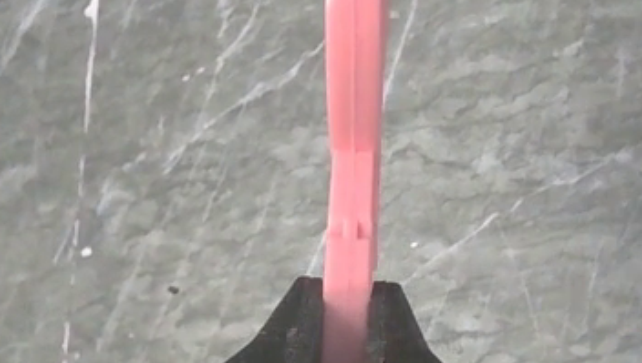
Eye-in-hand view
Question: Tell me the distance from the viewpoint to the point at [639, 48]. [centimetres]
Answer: 41.2 cm

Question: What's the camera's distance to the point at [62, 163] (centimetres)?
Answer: 51.1 cm

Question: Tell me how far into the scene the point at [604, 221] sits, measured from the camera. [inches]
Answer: 15.6 in

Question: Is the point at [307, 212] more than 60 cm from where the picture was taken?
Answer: no

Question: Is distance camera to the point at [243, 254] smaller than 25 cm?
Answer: no

